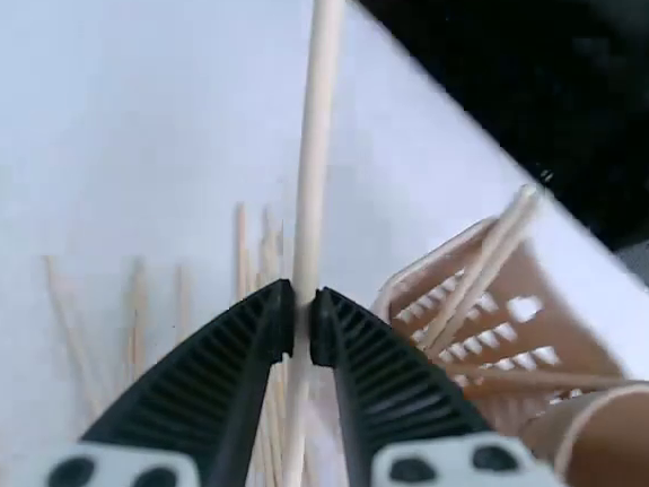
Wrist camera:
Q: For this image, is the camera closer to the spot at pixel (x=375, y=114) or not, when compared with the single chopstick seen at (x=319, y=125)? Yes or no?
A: No.
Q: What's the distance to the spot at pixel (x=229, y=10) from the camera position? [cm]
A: Roughly 39.2 centimeters.
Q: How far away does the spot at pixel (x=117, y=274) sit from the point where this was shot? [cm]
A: Roughly 31.4 centimeters.
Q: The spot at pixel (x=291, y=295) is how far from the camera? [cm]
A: Roughly 14.1 centimeters.
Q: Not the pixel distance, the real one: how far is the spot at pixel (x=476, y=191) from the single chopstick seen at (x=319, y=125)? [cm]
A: Roughly 28.5 centimeters.
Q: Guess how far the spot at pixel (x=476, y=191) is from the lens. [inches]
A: Roughly 15.4 inches.
